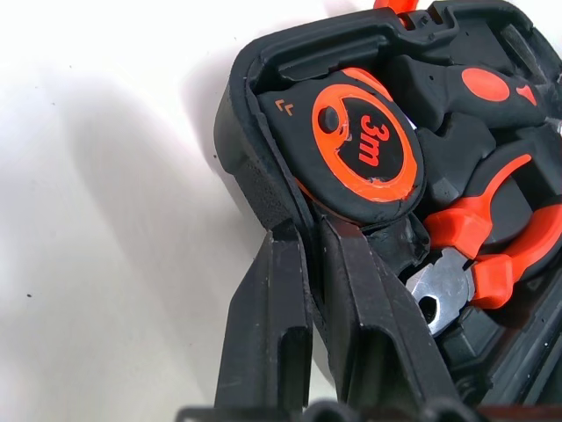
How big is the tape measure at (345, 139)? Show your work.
Physical size ≈ 5.1 cm
Endpoints: (316, 80), (388, 222)
Apparent size = √((388 - 316)² + (222 - 80)²) = 159 px
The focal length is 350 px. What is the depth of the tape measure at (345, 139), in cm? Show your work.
Depth = focal length × physical size / apparent size = 350 × 5.1 / 159 = 11.2 cm
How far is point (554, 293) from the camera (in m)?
0.130
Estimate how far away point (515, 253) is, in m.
0.135
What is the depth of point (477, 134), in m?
0.144
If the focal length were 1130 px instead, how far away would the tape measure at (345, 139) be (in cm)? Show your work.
Depth = focal length × physical size / apparent size = 1130 × 5.1 / 159 = 36.2 cm
